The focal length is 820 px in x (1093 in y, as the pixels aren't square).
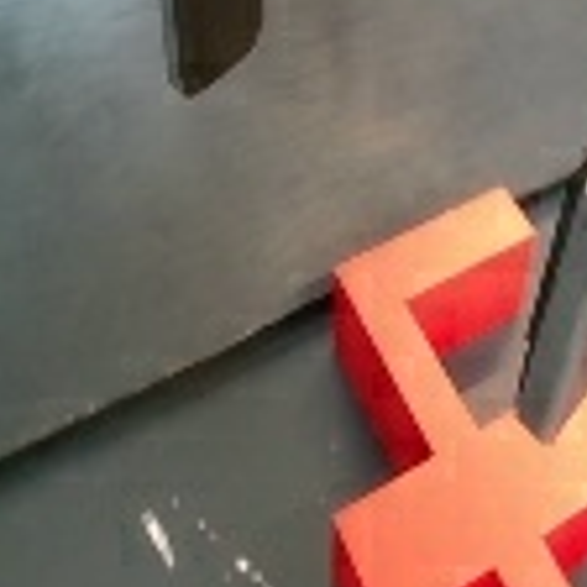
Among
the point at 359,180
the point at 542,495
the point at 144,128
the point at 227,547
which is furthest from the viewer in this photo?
the point at 359,180

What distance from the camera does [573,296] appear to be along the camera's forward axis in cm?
11.5

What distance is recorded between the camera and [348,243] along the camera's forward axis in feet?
0.98

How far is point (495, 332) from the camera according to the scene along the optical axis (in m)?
0.29

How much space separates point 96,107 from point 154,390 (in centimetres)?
7.4

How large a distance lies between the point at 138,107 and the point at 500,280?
13.0 centimetres

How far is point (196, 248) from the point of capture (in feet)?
0.92

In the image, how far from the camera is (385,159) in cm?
30.2

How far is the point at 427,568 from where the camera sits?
215 millimetres

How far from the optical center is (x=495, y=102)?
31.6 cm

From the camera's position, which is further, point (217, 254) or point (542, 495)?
point (217, 254)

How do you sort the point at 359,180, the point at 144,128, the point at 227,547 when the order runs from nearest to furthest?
the point at 227,547 < the point at 144,128 < the point at 359,180

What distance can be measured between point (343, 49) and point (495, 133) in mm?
65

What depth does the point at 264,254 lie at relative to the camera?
0.946 ft

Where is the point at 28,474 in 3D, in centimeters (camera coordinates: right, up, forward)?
(-8.7, -4.5, 26.9)

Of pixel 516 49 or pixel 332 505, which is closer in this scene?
pixel 332 505

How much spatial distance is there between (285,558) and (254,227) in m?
0.09

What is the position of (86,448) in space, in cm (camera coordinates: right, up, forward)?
(-6.9, -3.9, 27.4)

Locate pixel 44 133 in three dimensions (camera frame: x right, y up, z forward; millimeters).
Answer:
(-80, 38, 268)

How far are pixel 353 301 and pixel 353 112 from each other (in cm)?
6.1

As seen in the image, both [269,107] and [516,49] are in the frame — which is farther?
[516,49]

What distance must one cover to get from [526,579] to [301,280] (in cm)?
11.6

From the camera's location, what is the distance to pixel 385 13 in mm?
303
